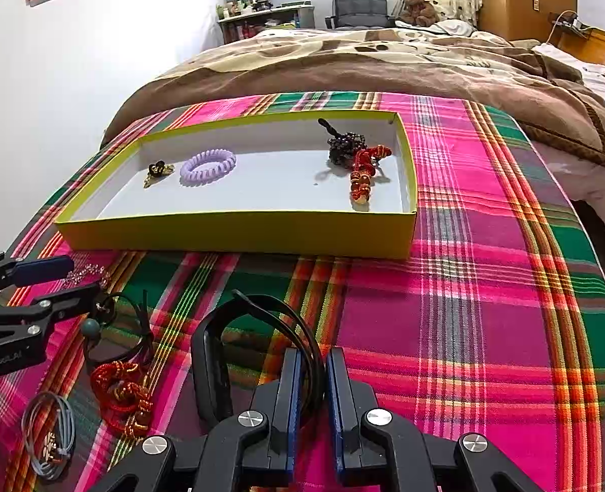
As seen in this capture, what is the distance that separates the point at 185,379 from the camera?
132mm

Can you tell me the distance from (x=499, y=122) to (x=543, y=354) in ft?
0.998

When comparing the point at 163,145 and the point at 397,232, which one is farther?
the point at 163,145

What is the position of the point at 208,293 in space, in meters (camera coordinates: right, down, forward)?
(-0.053, 0.026, 0.169)

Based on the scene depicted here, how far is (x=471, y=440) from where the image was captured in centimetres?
5.9

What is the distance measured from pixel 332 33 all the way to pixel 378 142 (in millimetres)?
1545

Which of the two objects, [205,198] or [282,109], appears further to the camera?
[282,109]

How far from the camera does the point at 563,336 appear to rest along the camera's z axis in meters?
0.116

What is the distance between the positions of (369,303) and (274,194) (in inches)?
4.48

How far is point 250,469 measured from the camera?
59 millimetres

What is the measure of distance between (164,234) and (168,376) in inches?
3.56

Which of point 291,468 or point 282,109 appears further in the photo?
point 282,109

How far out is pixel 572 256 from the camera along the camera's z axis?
0.149 m

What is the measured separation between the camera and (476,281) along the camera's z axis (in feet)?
0.492

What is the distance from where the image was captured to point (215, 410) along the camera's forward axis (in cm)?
10.4

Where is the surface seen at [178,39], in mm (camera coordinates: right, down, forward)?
(-895, -1530, 1765)

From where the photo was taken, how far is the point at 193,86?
0.767 m

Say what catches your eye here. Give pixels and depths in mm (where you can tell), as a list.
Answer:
- purple coil hair tie (208, 166)
- red knotted ornament (121, 395): 120 mm
- yellow-rimmed tray (237, 236): 176 mm
- black cord necklace (126, 325)
- black band (212, 370)
